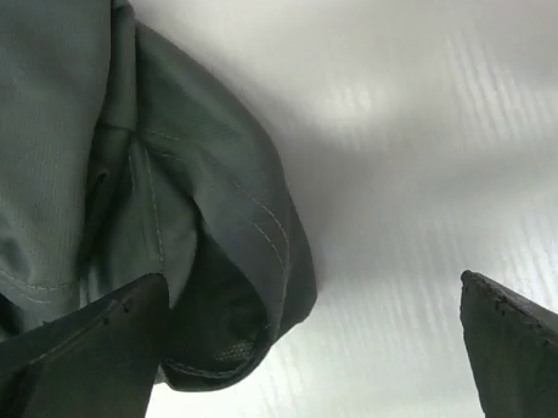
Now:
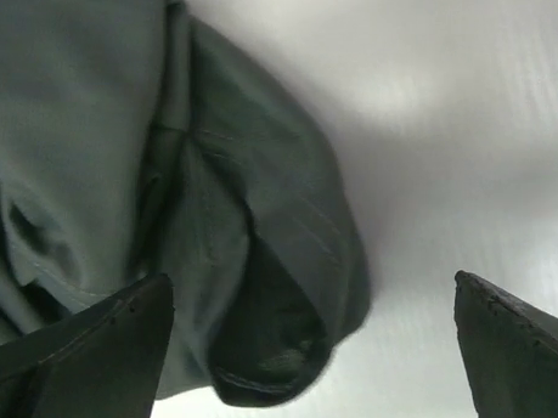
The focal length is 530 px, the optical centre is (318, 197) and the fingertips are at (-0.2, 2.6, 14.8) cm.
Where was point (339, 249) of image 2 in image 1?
[284, 245]
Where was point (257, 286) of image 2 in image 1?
[204, 280]
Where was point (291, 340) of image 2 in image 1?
[239, 331]
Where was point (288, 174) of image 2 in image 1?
[234, 173]
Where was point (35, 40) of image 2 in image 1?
out of view
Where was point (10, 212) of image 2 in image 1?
out of view
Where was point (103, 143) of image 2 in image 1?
[51, 141]
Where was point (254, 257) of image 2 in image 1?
[202, 252]
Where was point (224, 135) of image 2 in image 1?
[170, 135]
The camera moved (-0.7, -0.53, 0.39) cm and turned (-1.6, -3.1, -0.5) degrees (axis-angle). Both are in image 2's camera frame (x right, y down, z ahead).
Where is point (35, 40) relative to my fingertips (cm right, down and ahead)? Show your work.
Match in image 1: out of view, so can't triangulate
Depth ≈ 14.8 cm
Right of the camera = (x − centre x) × depth ÷ focal length = (35 − 318) × 14.8 ÷ 530 = -7.9 cm
Down from the camera = (y − centre y) × depth ÷ focal length = (40 − 197) × 14.8 ÷ 530 = -4.4 cm
Offset = (right, down, depth) − fingertips = (-7.9, -4.4, 14.8) − (-0.2, 2.6, 14.8) = (-7.7, -7.0, 0.0) cm
Between the fingers? no
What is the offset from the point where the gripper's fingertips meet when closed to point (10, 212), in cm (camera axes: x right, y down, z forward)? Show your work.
Match in image 1: out of view, so can't triangulate
Depth ≈ 15.3 cm
Right of the camera = (x − centre x) × depth ÷ focal length = (10 − 318) × 15.3 ÷ 530 = -8.9 cm
Down from the camera = (y − centre y) × depth ÷ focal length = (212 − 197) × 15.3 ÷ 530 = 0.4 cm
Offset = (right, down, depth) − fingertips = (-8.9, 0.4, 15.3) − (-0.2, 2.6, 14.8) = (-8.7, -2.2, 0.5) cm
Between the fingers? no
